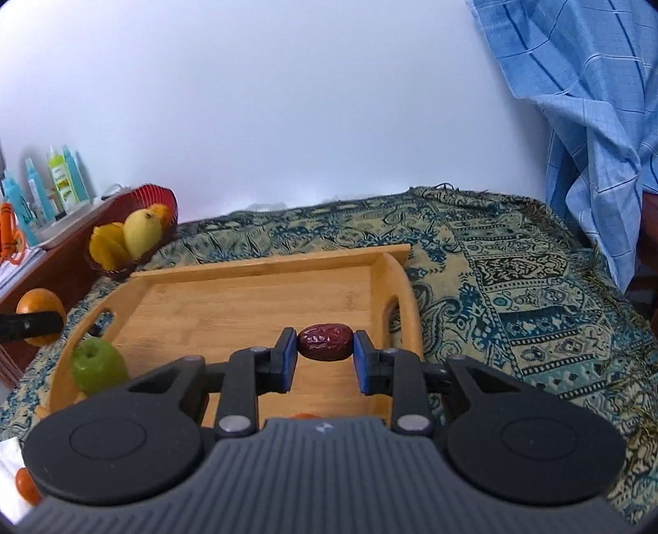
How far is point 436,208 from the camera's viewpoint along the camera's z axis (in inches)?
18.33

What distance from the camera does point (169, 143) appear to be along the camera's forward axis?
2.061 ft

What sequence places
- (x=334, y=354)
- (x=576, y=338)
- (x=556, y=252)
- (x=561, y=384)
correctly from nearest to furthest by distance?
(x=334, y=354) → (x=561, y=384) → (x=576, y=338) → (x=556, y=252)

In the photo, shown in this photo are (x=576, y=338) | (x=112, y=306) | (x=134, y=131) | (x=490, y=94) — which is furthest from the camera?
(x=134, y=131)

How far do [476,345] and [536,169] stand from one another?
0.541 metres

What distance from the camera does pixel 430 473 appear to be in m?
0.042

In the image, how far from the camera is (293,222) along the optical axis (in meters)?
0.481

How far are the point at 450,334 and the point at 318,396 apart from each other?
0.120 meters

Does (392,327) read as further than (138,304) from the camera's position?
No

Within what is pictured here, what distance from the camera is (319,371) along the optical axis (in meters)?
0.227

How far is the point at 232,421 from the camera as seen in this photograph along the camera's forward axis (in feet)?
0.190

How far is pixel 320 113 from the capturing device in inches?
22.03

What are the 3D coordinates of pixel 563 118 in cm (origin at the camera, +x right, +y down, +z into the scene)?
(45.8, -27.7, 40.8)

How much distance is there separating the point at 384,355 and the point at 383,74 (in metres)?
0.564

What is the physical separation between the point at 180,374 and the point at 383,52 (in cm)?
60.5

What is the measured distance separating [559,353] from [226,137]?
683mm

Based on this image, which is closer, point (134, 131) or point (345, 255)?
point (345, 255)

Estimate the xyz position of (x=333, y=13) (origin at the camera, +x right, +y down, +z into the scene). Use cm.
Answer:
(1.4, -47.4, 44.1)

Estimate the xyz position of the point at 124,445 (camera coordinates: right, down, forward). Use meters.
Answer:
(-0.039, 0.036, 0.042)

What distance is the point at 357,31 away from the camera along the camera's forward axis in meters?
0.457

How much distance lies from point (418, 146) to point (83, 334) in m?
0.645

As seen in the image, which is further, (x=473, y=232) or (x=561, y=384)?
(x=473, y=232)

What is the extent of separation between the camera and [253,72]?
1.720 ft
